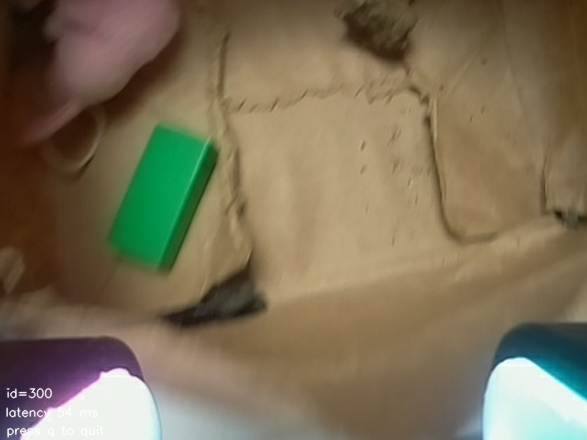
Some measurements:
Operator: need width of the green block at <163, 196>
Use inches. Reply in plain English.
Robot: The true width of the green block at <163, 196> is 1.3 inches.
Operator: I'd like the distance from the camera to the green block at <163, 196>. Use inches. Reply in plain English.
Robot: Measured from the camera, the green block at <163, 196> is 8.4 inches away.
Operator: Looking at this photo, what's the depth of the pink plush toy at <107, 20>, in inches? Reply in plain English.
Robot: The distance between the lens and the pink plush toy at <107, 20> is 8.0 inches.
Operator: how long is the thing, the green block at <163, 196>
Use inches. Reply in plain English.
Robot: Judging from the image, the green block at <163, 196> is about 2.7 inches long.
